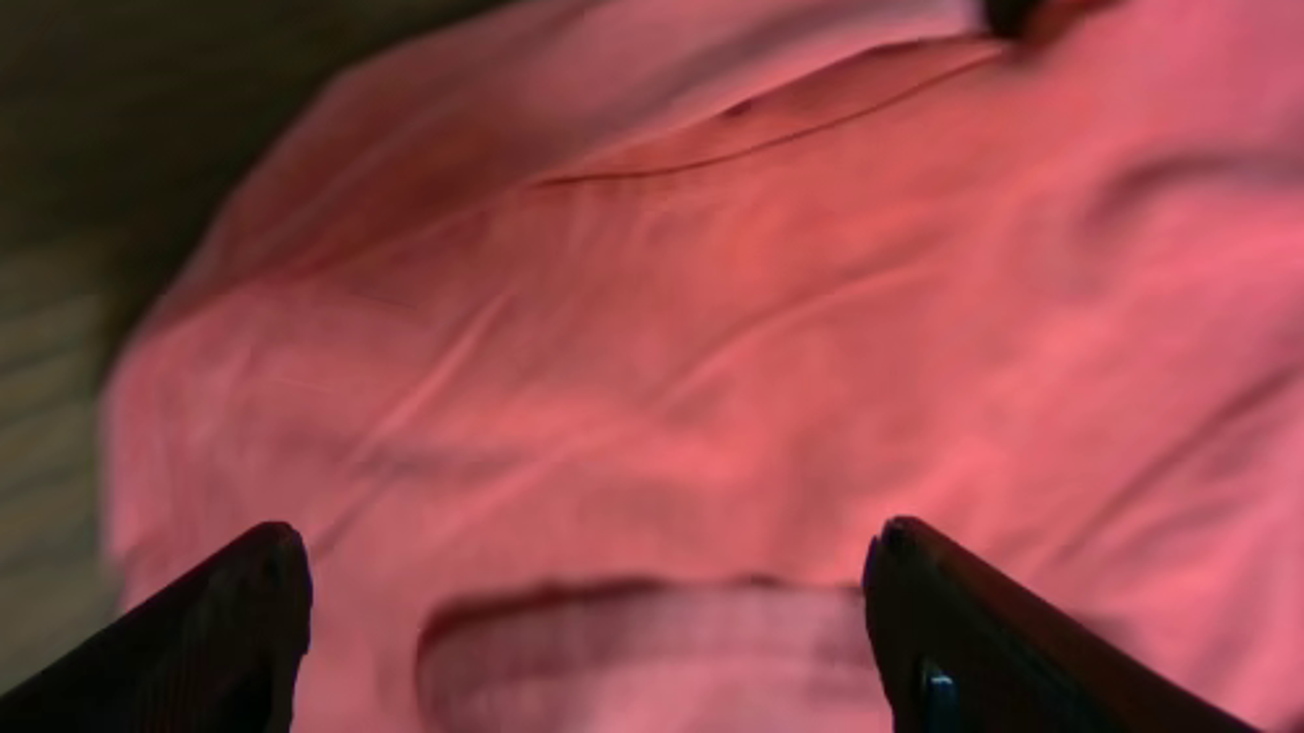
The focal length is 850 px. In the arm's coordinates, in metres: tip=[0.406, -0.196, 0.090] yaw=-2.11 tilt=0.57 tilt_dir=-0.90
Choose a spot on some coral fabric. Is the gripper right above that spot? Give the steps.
Coral fabric: at (726, 264)
Spot straight below the gripper: (491, 444)
Gap right in the image ≈ 0.055 m
Gap up in the image ≈ 0.041 m
Image right, in the arm's axes = (cos(yaw), sin(yaw)) = (cos(-2.11), sin(-2.11)) = (-0.513, -0.858)
Image up, in the arm's axes = (-sin(yaw), cos(yaw)) = (0.858, -0.513)
Move = gap right × image right + gap up × image up = 0.055 × (-0.513, -0.858) + 0.041 × (0.858, -0.513) = (0.007, -0.068) m
New position = tip + move = (0.406, -0.196) + (0.007, -0.068) = (0.413, -0.264) m
Length of the move = √(0.007² + (-0.068)²) = 0.068 m
Lined up (within 0.02 m)? 0.068 ≥ 0.02, so no
